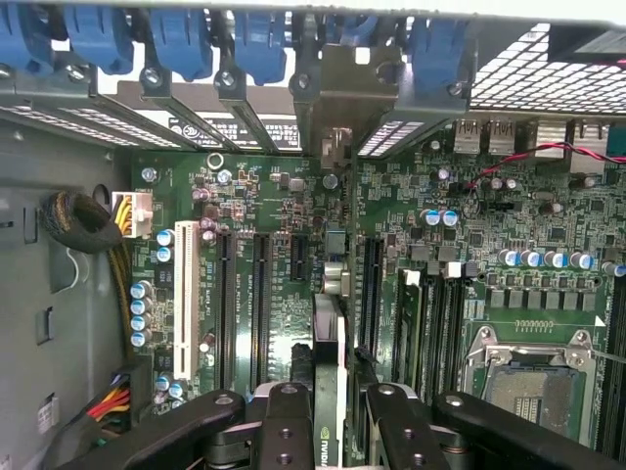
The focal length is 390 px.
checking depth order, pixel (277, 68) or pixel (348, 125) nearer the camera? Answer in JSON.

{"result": "pixel (277, 68)"}

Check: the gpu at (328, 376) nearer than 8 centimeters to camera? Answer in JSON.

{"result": false}

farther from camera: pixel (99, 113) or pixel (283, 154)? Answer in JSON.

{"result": "pixel (283, 154)"}

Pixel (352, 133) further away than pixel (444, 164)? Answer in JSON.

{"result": false}

